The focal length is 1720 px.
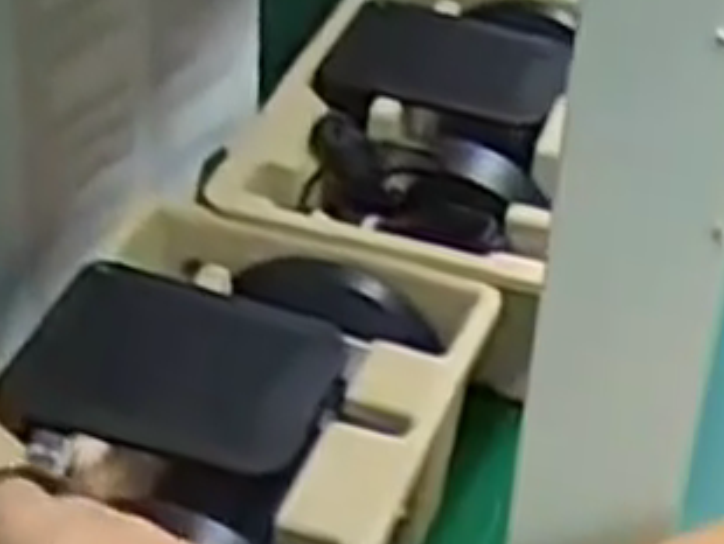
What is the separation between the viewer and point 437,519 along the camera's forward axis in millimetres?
666

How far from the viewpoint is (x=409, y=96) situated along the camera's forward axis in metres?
0.717

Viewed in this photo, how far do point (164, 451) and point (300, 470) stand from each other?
0.045m

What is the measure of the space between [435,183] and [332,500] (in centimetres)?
19.2

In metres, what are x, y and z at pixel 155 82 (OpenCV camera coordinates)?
(-0.076, -0.070, 0.644)

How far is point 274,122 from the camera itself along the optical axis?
712 mm

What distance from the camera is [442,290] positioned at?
63.4 centimetres

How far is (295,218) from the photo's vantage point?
2.124 ft

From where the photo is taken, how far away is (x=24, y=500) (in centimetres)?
48.3

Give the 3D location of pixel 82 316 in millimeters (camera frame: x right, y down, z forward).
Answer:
(-94, 15, 601)

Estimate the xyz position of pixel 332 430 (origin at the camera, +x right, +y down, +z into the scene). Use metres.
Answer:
(-0.009, 0.051, 0.563)

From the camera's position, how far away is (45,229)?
624 mm

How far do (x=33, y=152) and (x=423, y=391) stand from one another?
158mm

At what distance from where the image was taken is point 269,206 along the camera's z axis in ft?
2.138

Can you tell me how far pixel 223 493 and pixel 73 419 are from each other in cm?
5.7

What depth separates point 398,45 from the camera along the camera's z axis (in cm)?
75.4
